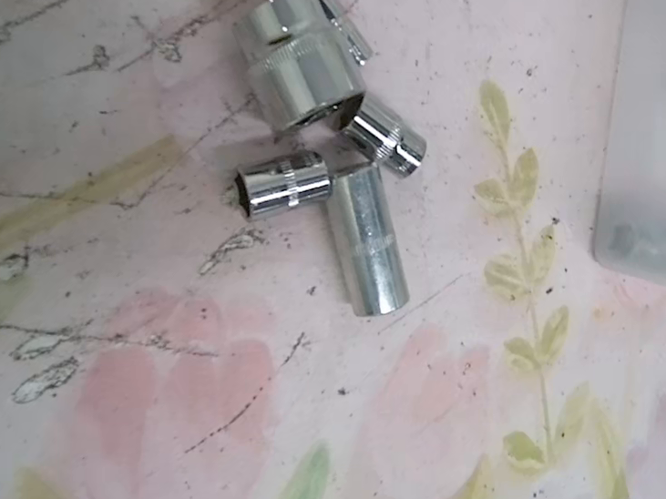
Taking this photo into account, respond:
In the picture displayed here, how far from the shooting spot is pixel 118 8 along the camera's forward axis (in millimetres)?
186

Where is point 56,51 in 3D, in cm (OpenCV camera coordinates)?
(-7.2, -5.1, 18.1)

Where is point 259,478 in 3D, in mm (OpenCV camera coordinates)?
(-21, 68, 214)

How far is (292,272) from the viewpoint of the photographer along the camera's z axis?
21.2cm

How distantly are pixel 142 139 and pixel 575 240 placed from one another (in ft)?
0.586

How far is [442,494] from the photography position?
0.244m

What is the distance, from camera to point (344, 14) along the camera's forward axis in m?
0.203

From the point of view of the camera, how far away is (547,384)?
0.261 m

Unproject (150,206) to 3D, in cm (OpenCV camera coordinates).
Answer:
(-5.0, -1.3, 19.4)

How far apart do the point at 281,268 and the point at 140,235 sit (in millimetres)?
43

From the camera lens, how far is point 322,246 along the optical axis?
215 millimetres

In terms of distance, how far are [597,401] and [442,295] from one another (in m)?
0.103

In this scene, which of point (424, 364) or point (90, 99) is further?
point (424, 364)

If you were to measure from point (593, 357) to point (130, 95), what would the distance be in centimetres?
21.5

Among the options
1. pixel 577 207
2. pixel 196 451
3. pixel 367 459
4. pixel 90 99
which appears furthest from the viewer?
pixel 577 207

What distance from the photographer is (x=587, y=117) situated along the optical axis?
0.258 meters

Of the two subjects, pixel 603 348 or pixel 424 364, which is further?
pixel 603 348

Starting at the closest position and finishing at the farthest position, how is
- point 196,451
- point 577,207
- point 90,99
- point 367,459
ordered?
point 90,99 → point 196,451 → point 367,459 → point 577,207

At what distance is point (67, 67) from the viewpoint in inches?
7.19

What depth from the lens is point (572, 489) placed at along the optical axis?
0.272 meters

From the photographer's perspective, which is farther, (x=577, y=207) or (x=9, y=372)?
(x=577, y=207)

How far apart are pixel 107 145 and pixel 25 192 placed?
0.074ft

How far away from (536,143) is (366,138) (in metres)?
0.088
